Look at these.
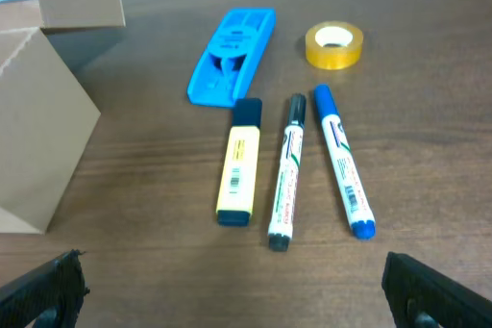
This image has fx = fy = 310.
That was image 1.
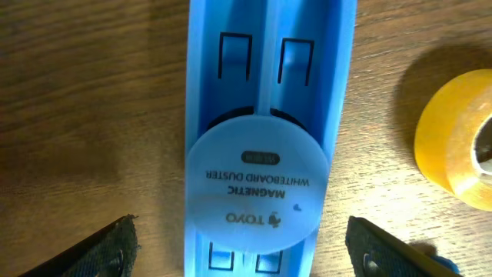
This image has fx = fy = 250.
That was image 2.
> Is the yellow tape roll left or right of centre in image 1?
Right
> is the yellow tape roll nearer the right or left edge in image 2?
Right
